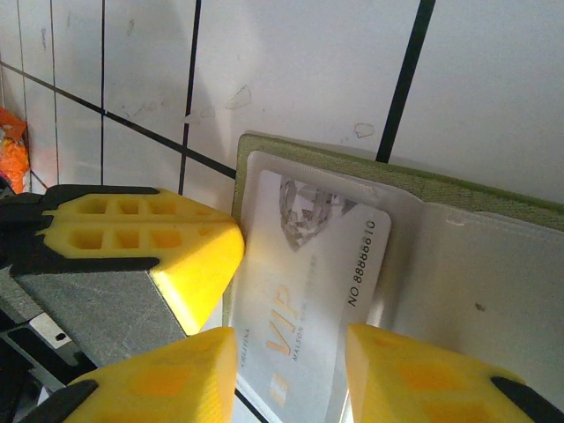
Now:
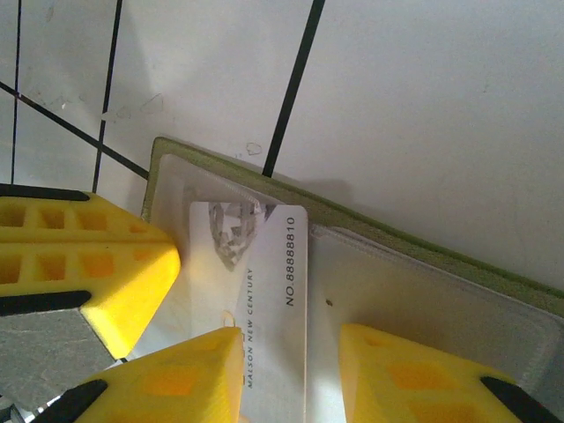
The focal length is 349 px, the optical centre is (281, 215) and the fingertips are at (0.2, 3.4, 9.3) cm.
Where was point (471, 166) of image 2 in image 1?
out of view
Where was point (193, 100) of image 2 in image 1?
[284, 86]
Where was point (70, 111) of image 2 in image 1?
[153, 119]
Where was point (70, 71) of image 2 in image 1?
[152, 79]
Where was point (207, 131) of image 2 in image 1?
[303, 118]
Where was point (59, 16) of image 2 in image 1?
[139, 28]
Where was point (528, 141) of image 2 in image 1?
out of view
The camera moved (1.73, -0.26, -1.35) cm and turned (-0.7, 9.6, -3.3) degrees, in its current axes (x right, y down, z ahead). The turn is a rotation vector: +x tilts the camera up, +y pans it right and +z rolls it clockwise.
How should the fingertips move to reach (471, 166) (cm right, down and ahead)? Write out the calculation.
Same point in image 1: out of view, so can't triangulate
Depth ≈ 8.2 cm
Right of the camera = (x - centre x) * depth / focal length = (471 - 281) * 8.2 / 349 = 4.5 cm
Down from the camera = (y - centre y) * depth / focal length = (166 - 215) * 8.2 / 349 = -1.2 cm
Offset = (right, down, depth) - fingertips = (4.5, -1.2, 8.2) - (0.2, 3.4, 9.3) = (4.3, -4.6, -1.1) cm
Between the fingers? no
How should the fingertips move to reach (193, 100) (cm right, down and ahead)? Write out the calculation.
Same point in image 1: (284, 86)
Lens distortion: small
Without the rotation = (284, 86) rotated by (0.7, -9.6, 3.3) degrees = (233, 78)
Disparity in x = 233 - 193 = 40 px
Pixels from centre = 233 - 281 = -48 px
Depth = (focal length * move right - pixels from centre * move ahead) / disparity = (349 * 1.73 - (-48) * (-1.35)) / 40 = (603.77 - 64.8) / 40 = 538.97 / 40 = 13.5 cm
Right of the camera = (x - centre x) * depth / focal length = (193 - 281) * 13.5 / 349 = -3.4 cm
Down from the camera = (y - centre y) * depth / focal length = (100 - 215) * 13.5 / 349 = -4.4 cm
Offset = (right, down, depth) - fingertips = (-3.4, -4.4, 13.5) - (0.2, 3.4, 9.3) = (-3.6, -7.8, 4.2) cm
Between the fingers? no
